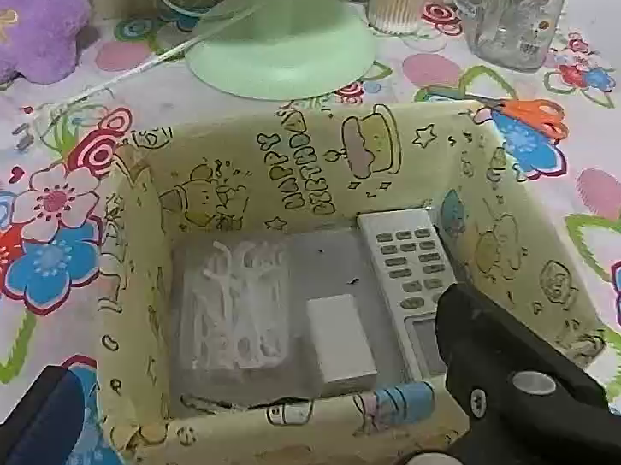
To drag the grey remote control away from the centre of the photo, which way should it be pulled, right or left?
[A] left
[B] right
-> [B]
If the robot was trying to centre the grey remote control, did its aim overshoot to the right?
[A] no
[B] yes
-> [A]
